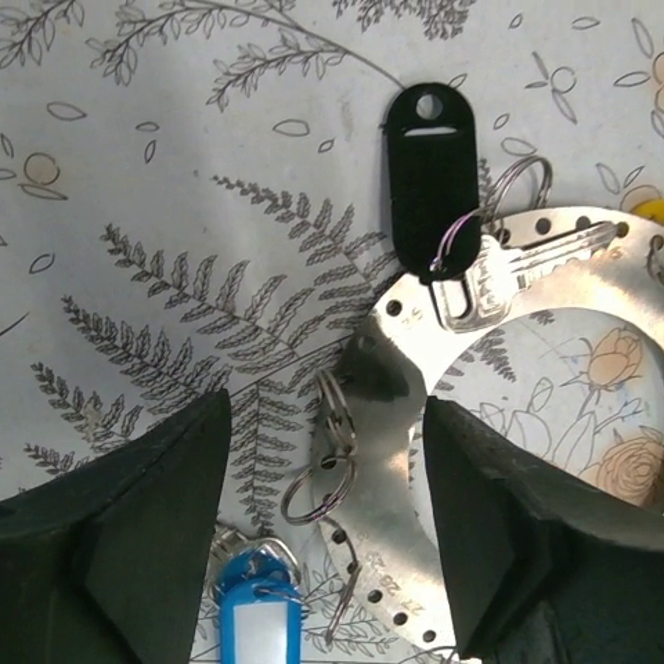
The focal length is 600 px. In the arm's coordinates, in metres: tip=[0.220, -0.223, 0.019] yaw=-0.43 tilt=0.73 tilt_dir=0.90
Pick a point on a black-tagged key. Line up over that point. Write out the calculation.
Black-tagged key: at (429, 127)
Where the gripper would land: (316, 403)
Gap right in the picture ≈ 0.027 m
Gap up in the picture ≈ 0.070 m
Picture right, in the arm's axes = (cos(yaw), sin(yaw)) = (cos(-0.43), sin(-0.43)) = (0.909, -0.417)
Picture up, in the arm's axes = (-sin(yaw), cos(yaw)) = (0.417, 0.909)
Move = gap right · picture right + gap up · picture up = 0.027 · (0.909, -0.417) + 0.070 · (0.417, 0.909) = (0.054, 0.052) m
Target = tip + move = (0.220, -0.223) + (0.054, 0.052) = (0.274, -0.171) m
Length of the move = √(0.054² + 0.052²) = 0.075 m
Already lined up (within 0.02 m)? 0.075 ≥ 0.02, so no
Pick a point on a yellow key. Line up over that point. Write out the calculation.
Yellow key: at (660, 210)
Where the gripper would land: (316, 403)
Gap right in the picture ≈ 0.098 m
Gap up in the picture ≈ 0.050 m
Picture right, in the arm's axes = (cos(yaw), sin(yaw)) = (cos(-0.43), sin(-0.43)) = (0.909, -0.417)
Picture up, in the arm's axes = (-sin(yaw), cos(yaw)) = (0.417, 0.909)
Move = gap right · picture right + gap up · picture up = 0.098 · (0.909, -0.417) + 0.050 · (0.417, 0.909) = (0.110, 0.005) m
Target = tip + move = (0.220, -0.223) + (0.110, 0.005) = (0.330, -0.218) m
Length of the move = √(0.110² + 0.005²) = 0.110 m
Already lined up (within 0.02 m)? 0.110 ≥ 0.02, so no
